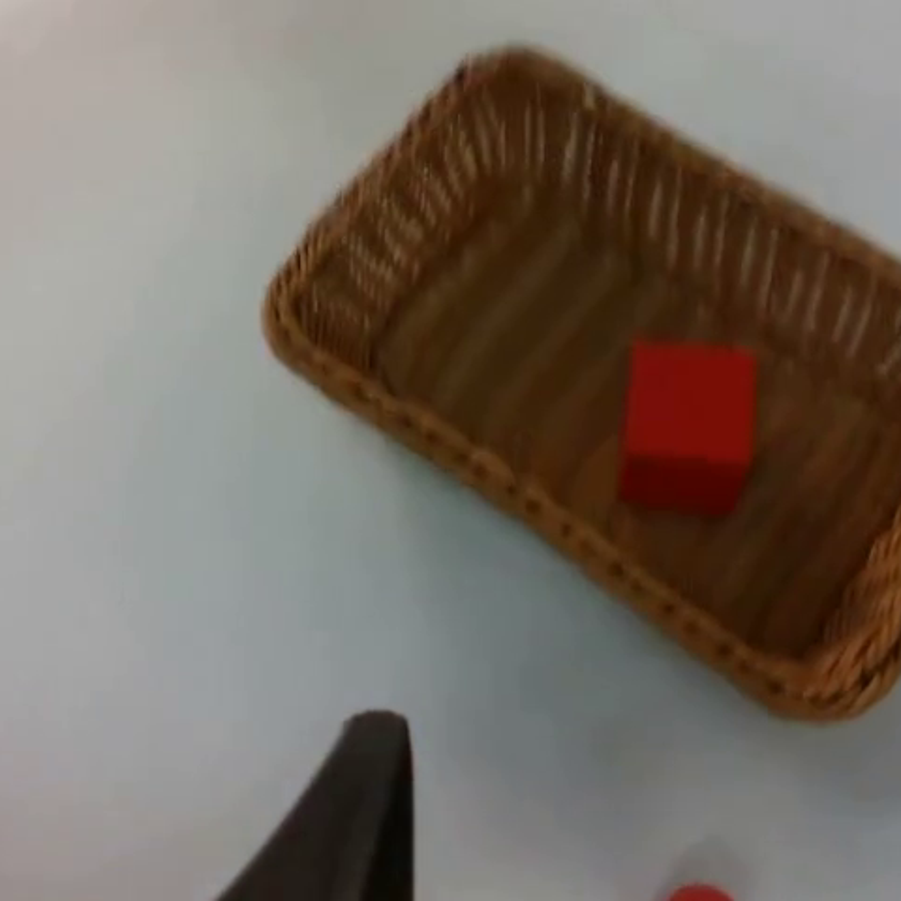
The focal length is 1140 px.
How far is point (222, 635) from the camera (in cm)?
48.5
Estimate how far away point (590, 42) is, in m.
0.636
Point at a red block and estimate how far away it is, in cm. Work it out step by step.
Location: (691, 395)
Endpoints: (681, 511), (695, 346)
Span in the image = √((695 - 681)² + (511 - 346)²) = 166 px
True span ≈ 7.0 cm
Distance from the camera = focal length × true span / span in the image = 1140 × 7.0 / 166 = 48.1 cm
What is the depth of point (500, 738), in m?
0.464
